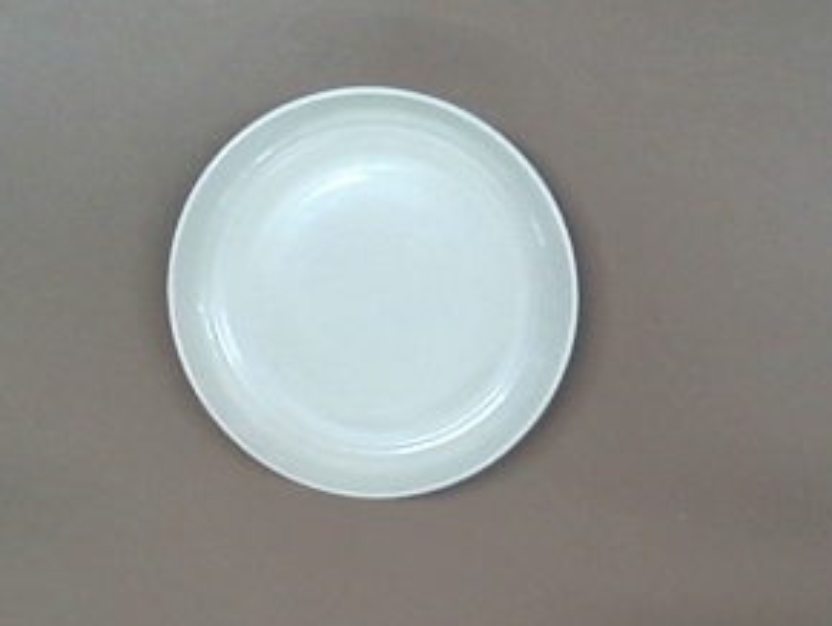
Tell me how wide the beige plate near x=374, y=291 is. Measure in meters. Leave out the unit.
0.200
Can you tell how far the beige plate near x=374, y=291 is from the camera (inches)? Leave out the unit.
21.9
